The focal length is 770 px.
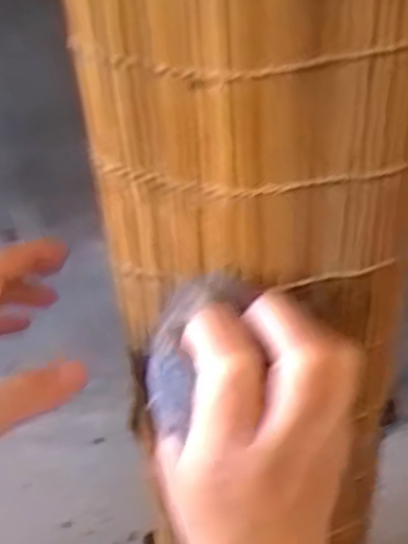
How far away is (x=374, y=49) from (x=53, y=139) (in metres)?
0.297

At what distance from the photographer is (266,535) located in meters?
0.312

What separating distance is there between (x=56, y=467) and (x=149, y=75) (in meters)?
0.676

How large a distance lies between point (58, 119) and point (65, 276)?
164 millimetres

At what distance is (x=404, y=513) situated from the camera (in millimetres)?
827

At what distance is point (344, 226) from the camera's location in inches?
12.11

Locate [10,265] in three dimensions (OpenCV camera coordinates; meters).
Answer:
(-0.095, -0.003, 0.379)

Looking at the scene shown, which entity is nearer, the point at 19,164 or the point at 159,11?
the point at 159,11

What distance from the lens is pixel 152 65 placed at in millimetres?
262

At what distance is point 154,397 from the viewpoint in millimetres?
317

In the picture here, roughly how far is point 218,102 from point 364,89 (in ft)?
0.173

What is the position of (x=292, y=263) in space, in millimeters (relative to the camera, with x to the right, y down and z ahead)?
(37, -3, 318)

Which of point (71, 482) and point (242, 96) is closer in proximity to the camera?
point (242, 96)

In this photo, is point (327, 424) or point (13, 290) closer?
point (327, 424)

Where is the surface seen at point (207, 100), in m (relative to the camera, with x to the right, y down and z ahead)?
(0.001, -0.059, 0.264)

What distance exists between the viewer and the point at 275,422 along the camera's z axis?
0.290 meters

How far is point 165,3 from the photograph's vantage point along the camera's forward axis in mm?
244

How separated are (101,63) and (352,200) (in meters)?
0.109

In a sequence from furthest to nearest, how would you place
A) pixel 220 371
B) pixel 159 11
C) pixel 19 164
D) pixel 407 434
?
pixel 407 434
pixel 19 164
pixel 220 371
pixel 159 11

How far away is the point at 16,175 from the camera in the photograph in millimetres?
536

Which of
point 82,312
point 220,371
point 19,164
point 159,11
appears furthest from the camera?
point 82,312

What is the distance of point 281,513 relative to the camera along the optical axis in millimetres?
309
